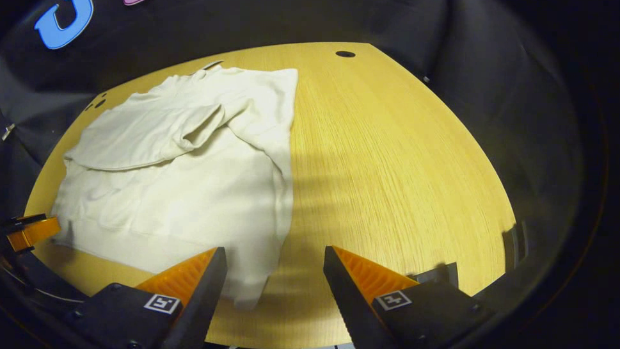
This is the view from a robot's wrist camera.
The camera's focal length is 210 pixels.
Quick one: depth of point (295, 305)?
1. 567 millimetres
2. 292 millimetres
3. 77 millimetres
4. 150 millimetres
4.
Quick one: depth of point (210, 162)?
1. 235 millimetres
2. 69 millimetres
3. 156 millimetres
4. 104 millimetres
1.
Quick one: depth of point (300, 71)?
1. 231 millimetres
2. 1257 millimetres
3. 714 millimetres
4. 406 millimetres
4.
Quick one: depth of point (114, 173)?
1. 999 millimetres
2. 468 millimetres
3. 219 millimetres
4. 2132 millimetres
3.
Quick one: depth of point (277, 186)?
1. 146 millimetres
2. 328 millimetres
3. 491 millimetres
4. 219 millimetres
4.
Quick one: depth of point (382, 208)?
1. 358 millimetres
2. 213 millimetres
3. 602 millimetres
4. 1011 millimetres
2.
